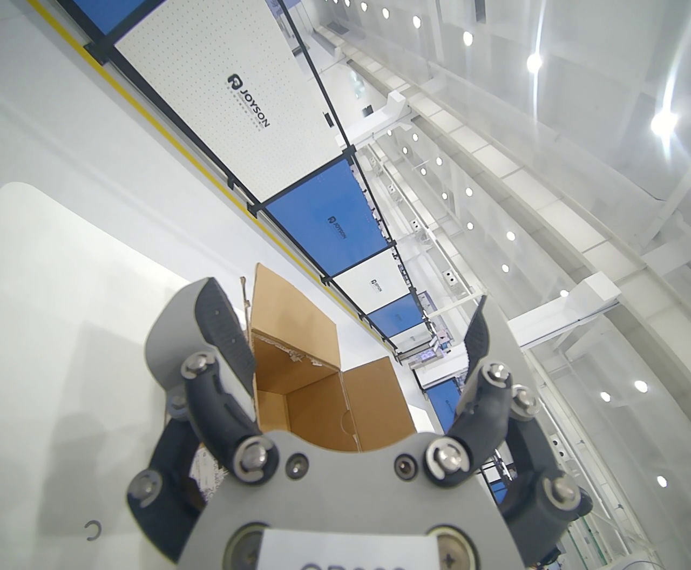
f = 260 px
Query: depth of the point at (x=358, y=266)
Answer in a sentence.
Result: Relative to the camera, the point at (x=358, y=266) sits at a depth of 3.60 metres.
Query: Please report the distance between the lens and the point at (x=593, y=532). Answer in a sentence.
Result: Measured from the camera, the point at (x=593, y=532) is 4.91 metres away.
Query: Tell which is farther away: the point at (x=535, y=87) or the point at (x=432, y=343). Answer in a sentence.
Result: Of the point at (x=535, y=87) and the point at (x=432, y=343), the one sitting further away is the point at (x=432, y=343).
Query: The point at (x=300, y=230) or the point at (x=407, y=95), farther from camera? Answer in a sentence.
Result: Of the two, the point at (x=300, y=230) and the point at (x=407, y=95), the farther is the point at (x=407, y=95).
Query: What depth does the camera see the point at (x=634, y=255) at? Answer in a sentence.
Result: The point at (x=634, y=255) lies at roughly 3.86 metres from the camera.
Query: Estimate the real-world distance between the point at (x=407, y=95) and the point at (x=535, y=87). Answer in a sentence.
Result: The point at (x=407, y=95) and the point at (x=535, y=87) are 3.53 metres apart.
